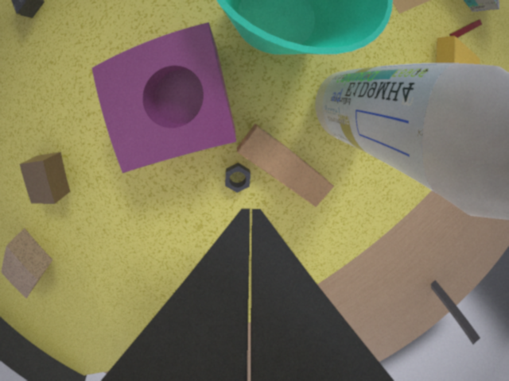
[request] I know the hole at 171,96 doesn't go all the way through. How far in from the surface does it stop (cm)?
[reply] 2
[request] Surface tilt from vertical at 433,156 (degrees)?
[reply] 0
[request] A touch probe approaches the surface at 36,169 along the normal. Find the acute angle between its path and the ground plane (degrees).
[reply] 90
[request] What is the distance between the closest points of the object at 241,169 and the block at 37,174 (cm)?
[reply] 16
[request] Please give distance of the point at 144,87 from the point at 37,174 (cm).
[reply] 15
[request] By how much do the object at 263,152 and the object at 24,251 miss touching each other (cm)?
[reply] 29
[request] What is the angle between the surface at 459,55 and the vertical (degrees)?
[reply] 89
